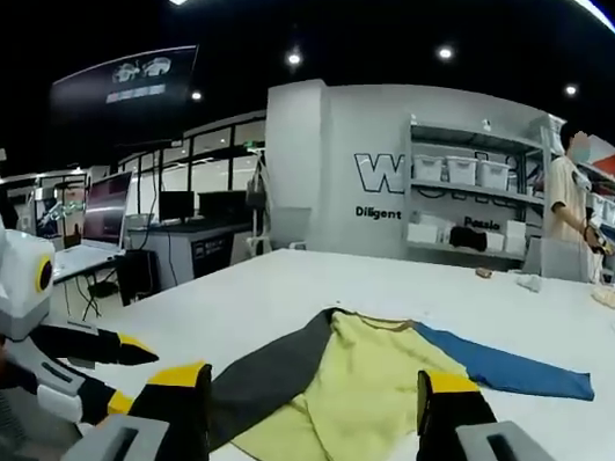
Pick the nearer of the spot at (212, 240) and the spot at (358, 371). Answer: spot at (358, 371)
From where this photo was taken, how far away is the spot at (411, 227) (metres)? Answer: 2.01
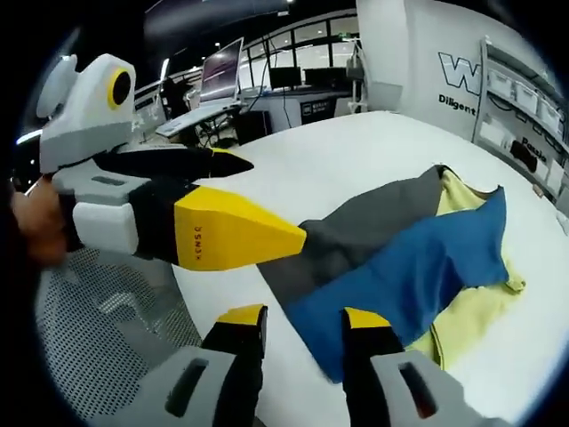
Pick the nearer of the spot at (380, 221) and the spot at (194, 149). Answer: spot at (194, 149)
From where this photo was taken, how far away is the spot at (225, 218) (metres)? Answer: 0.06
